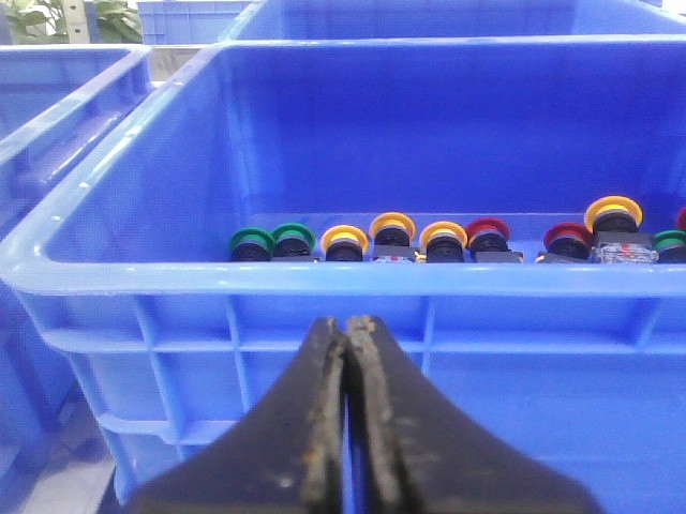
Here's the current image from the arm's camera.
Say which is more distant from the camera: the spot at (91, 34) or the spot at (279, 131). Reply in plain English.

When the spot at (91, 34) and the spot at (279, 131) are compared by camera distance, the farther is the spot at (91, 34).

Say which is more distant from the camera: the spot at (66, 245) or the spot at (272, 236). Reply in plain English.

When the spot at (66, 245) and the spot at (272, 236) are compared by camera distance, the farther is the spot at (272, 236).

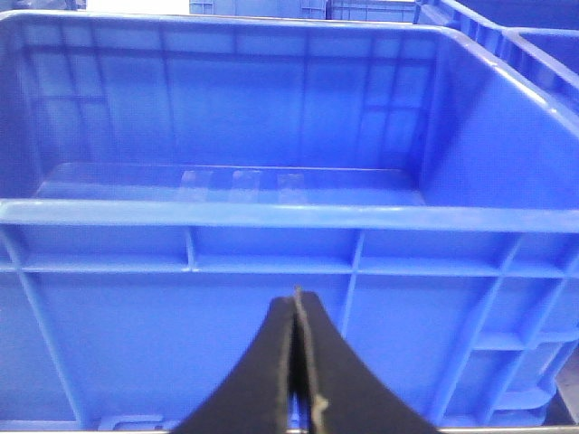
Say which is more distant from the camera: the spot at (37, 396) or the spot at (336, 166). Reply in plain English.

When the spot at (37, 396) and the spot at (336, 166) are compared by camera distance, the farther is the spot at (336, 166).

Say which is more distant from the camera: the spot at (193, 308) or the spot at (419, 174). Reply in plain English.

When the spot at (193, 308) and the spot at (419, 174) are compared by camera distance, the farther is the spot at (419, 174).

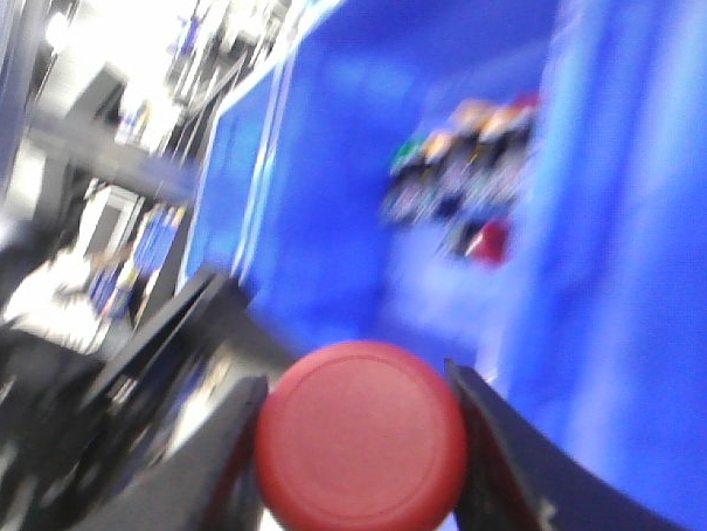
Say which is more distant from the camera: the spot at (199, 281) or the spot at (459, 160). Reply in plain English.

When the spot at (199, 281) and the spot at (459, 160) are compared by camera distance, the farther is the spot at (459, 160).

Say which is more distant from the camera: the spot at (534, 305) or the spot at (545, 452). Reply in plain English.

When the spot at (534, 305) and the spot at (545, 452) are compared by camera distance, the farther is the spot at (534, 305).

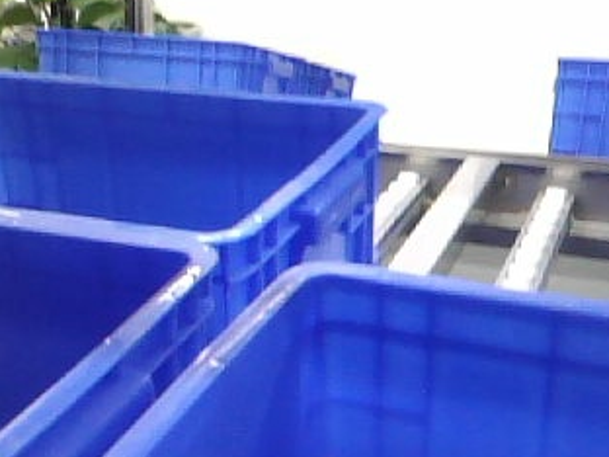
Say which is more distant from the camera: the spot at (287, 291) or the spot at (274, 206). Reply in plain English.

When the spot at (287, 291) and the spot at (274, 206) are compared by camera distance, the farther is the spot at (274, 206).

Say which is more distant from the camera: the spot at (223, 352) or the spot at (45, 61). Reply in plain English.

When the spot at (223, 352) and the spot at (45, 61) are compared by camera distance, the farther is the spot at (45, 61).

